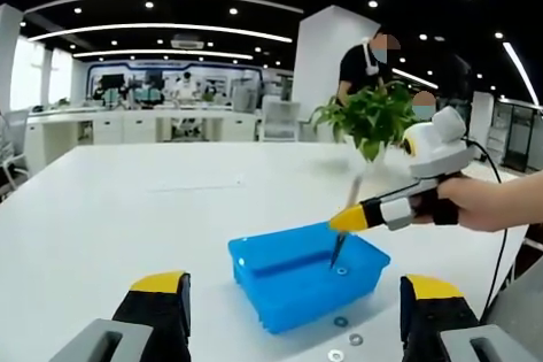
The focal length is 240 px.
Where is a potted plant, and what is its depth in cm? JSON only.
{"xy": [374, 117], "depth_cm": 69.9}
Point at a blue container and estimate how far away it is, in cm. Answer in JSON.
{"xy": [282, 272], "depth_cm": 29.8}
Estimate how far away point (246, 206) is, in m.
0.499
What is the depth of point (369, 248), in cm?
29.5
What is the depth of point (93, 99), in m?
3.739
